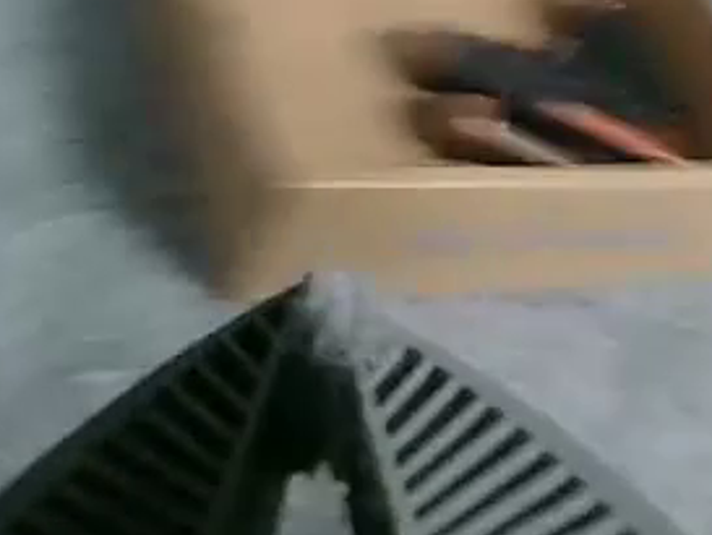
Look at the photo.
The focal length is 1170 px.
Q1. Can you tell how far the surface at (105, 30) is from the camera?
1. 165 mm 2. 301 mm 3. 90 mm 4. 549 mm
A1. 2

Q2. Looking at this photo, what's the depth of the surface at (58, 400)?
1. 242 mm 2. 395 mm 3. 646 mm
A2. 1

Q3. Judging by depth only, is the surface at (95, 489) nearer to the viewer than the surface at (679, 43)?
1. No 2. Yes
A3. 2

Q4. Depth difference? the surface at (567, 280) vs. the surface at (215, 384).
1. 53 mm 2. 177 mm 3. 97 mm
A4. 2

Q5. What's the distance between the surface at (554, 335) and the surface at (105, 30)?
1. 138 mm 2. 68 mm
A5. 1

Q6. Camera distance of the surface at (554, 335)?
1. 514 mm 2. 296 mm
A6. 2

